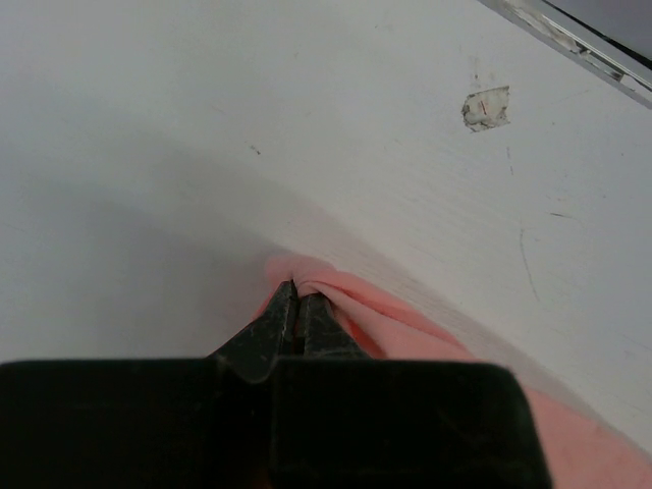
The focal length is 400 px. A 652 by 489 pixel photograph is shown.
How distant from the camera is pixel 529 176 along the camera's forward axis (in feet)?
0.71

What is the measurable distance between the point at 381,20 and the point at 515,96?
83 mm

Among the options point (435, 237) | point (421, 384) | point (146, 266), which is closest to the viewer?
point (421, 384)

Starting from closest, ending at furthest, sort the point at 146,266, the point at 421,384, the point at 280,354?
the point at 421,384 → the point at 280,354 → the point at 146,266

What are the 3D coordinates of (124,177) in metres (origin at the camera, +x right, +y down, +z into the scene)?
(-0.090, -0.033, 0.184)

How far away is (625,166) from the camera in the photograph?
0.23 meters

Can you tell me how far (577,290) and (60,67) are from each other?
284 millimetres

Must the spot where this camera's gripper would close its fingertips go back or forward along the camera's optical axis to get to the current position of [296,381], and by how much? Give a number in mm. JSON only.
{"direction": "back", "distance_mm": 115}

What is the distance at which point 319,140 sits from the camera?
7.82 inches

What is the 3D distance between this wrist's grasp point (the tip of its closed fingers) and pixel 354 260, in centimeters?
5.6

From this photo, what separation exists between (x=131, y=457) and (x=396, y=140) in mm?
197

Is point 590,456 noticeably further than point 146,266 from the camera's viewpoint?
Yes

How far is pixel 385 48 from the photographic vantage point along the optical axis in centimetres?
20.6

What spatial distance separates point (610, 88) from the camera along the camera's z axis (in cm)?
22.6

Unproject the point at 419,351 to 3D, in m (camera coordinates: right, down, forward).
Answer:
(0.046, 0.047, 0.180)

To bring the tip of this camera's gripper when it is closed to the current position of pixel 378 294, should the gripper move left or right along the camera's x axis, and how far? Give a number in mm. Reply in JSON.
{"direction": "right", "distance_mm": 34}

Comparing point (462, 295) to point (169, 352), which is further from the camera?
point (462, 295)

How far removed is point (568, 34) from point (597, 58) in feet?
0.07

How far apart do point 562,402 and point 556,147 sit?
0.458ft

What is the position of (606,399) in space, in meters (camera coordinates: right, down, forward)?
(0.159, 0.084, 0.218)

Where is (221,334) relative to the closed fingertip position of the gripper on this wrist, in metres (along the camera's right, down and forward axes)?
(-0.040, 0.024, 0.039)

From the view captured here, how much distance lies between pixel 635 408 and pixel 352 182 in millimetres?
202

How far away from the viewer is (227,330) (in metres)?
0.19

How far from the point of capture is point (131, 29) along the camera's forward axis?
0.19 metres

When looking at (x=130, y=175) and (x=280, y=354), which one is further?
(x=130, y=175)

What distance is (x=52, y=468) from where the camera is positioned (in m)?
0.03

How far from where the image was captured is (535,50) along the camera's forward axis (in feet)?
0.72
